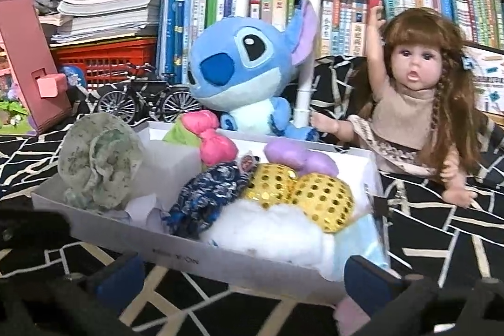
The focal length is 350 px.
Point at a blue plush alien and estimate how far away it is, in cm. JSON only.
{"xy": [242, 60], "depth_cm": 39.8}
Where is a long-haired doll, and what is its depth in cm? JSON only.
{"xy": [413, 90], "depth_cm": 38.6}
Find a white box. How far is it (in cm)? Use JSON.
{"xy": [170, 251], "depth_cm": 24.0}
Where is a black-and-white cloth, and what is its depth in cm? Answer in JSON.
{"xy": [454, 245], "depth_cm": 28.4}
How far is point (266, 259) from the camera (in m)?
0.218
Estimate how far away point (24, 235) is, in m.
0.124
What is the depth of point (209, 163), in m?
0.349
